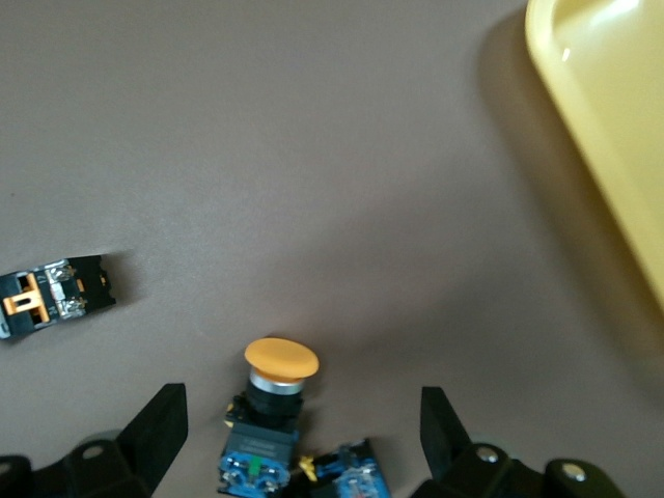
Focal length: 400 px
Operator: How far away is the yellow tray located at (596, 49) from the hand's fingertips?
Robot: 24.8 centimeters
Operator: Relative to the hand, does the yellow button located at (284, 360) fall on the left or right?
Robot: left
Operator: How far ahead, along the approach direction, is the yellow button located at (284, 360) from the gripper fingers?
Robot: 4.1 centimeters
